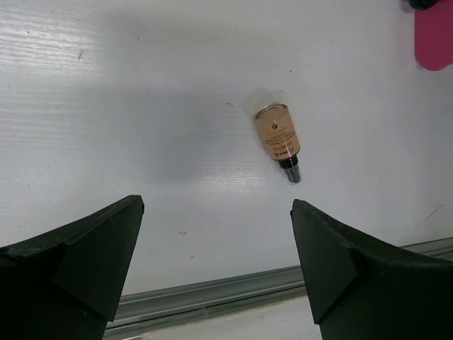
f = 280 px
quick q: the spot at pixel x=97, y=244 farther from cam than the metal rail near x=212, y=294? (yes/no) no
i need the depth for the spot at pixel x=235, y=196 0.339 m
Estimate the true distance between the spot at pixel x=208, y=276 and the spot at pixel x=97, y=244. 0.300 m
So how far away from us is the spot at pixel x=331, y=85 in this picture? 0.327 m
